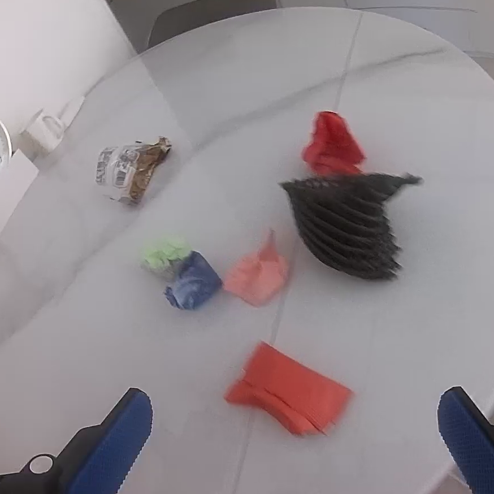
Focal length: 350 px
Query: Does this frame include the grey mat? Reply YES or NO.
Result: NO
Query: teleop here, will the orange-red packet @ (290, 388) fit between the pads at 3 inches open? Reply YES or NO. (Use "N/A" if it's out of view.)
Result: YES
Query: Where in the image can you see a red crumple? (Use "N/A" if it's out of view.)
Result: (332, 145)
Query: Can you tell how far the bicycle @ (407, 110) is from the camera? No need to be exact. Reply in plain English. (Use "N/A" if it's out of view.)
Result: N/A
